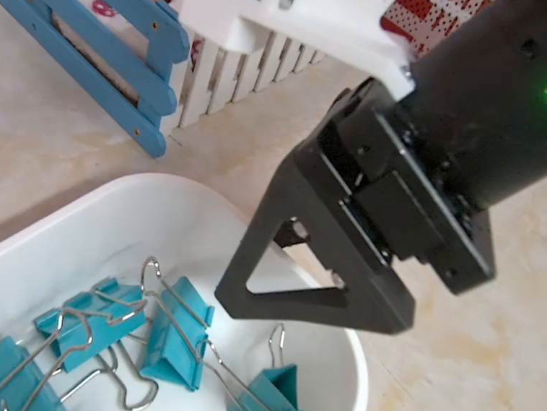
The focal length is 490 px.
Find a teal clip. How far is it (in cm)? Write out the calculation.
Pixel: (111, 304)
Opposite edges: (53, 344), (140, 292)
Apparent span = sqrt((140 - 53)^2 + (344 - 292)^2) = 101 px
Real span: about 5.5 cm
Distance = focal length * real span / apparent span = 490 * 5.5 / 101 = 26.7 cm
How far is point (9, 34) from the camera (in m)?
0.402
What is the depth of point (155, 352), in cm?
25.9
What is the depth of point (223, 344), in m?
0.287
